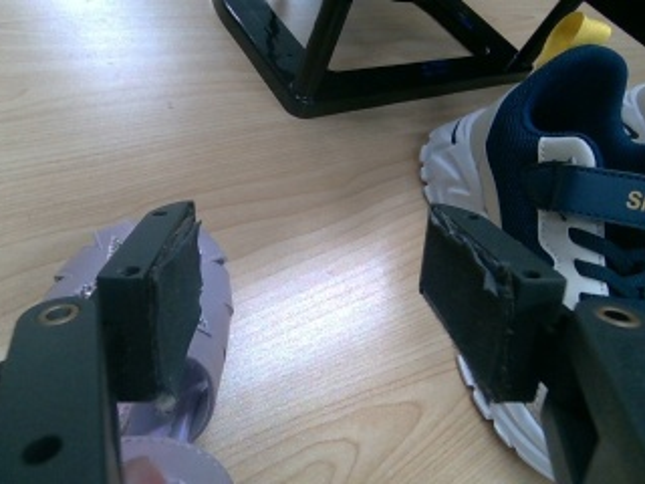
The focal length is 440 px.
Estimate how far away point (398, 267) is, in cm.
23.9
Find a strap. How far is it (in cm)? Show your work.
Pixel: (617, 196)
Opposite edges: (602, 219), (611, 170)
Size in pixels = √((611 - 602)² + (219 - 170)²) = 50 px
True size ≈ 2.0 cm
Depth = focal length × true size / size in pixels = 440 × 2.0 / 50 = 17.6 cm
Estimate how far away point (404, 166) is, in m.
0.289
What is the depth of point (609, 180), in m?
0.170
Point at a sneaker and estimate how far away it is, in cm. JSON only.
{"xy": [537, 164], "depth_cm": 19.6}
